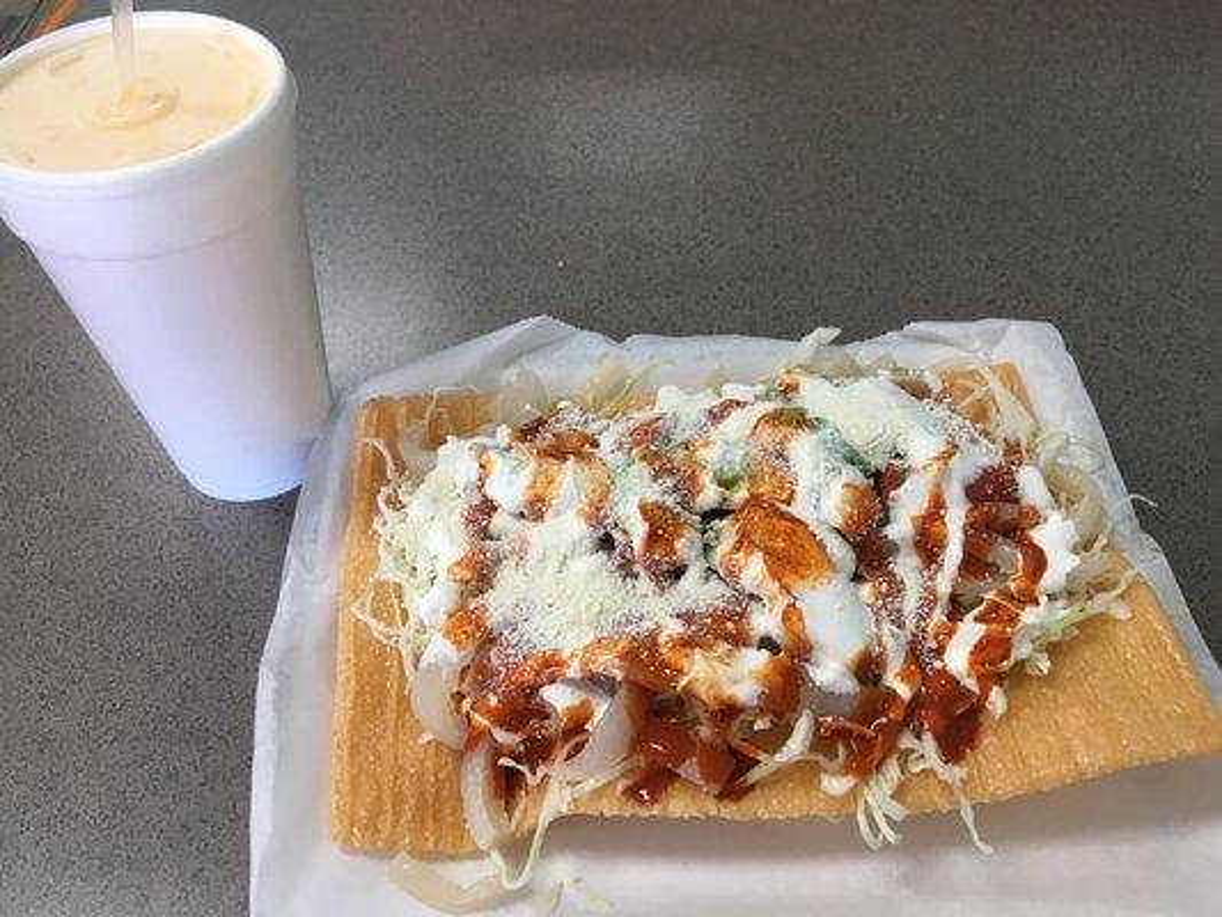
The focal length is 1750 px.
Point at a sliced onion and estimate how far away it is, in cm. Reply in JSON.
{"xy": [482, 796], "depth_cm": 55.0}
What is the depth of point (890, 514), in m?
0.57
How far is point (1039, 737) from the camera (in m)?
0.54
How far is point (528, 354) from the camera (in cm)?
70.1
